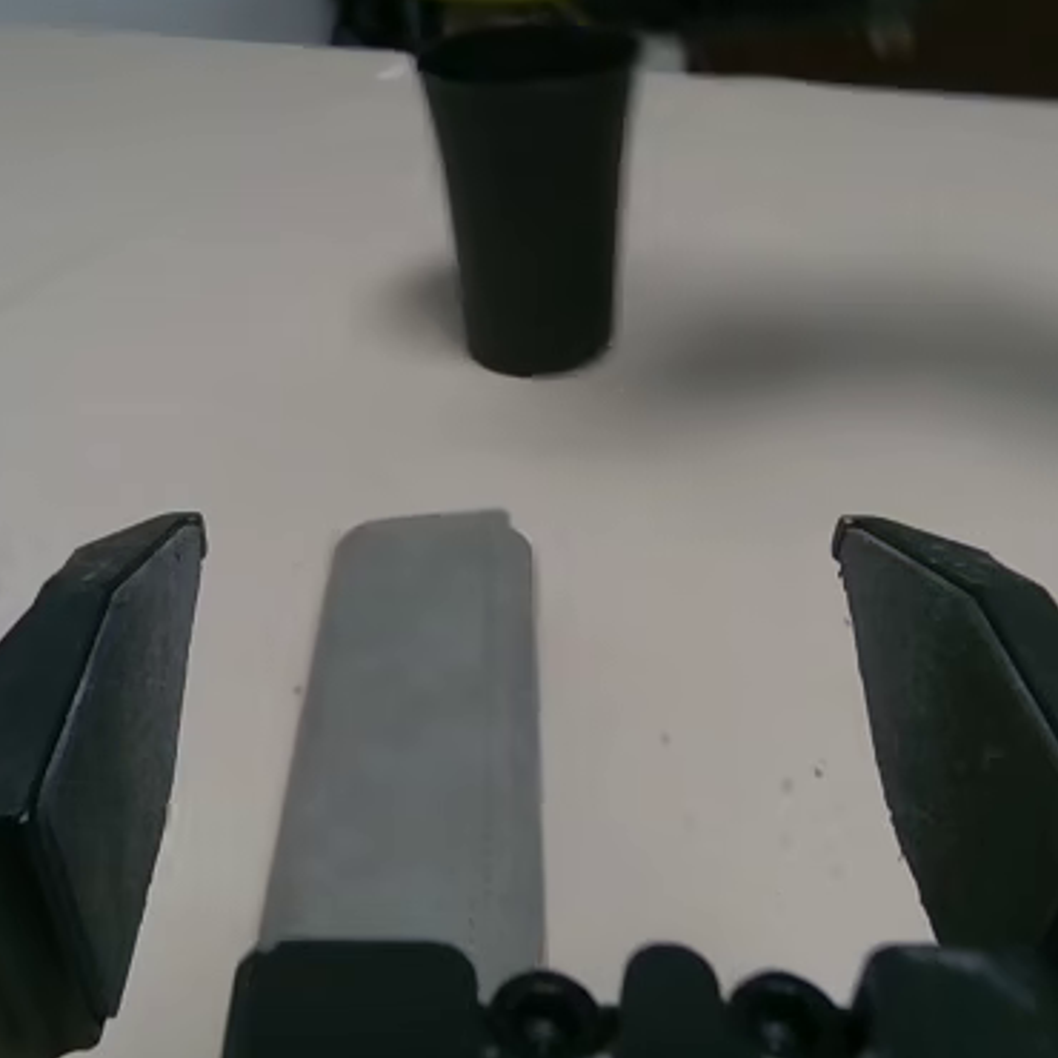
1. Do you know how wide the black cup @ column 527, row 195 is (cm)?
6.3 centimetres
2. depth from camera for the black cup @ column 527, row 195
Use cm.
38.6 centimetres
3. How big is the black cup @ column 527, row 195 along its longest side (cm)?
13.3 centimetres
